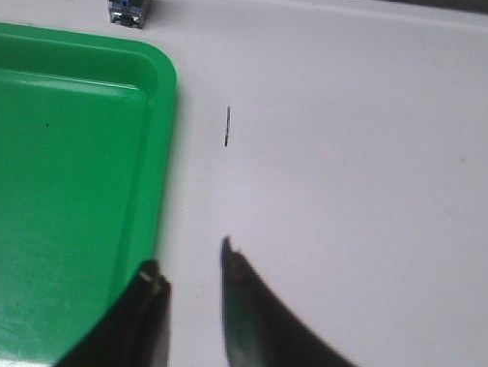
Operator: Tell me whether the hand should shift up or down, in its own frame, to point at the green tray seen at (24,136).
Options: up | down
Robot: down
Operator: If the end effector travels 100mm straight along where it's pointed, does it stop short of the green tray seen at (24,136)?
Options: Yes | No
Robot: Yes
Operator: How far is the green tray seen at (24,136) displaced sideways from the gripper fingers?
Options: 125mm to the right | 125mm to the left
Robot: 125mm to the left
